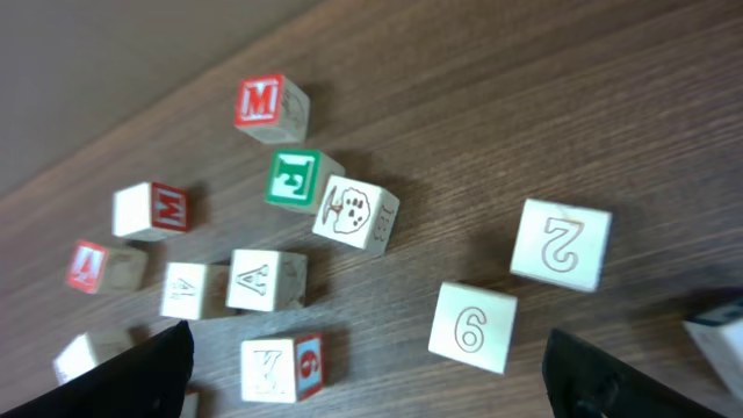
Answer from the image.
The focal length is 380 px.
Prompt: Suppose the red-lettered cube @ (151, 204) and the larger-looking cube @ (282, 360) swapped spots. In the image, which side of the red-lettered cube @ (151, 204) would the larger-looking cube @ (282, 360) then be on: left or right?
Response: left

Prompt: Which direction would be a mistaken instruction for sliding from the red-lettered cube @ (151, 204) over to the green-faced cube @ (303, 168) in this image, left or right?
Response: left

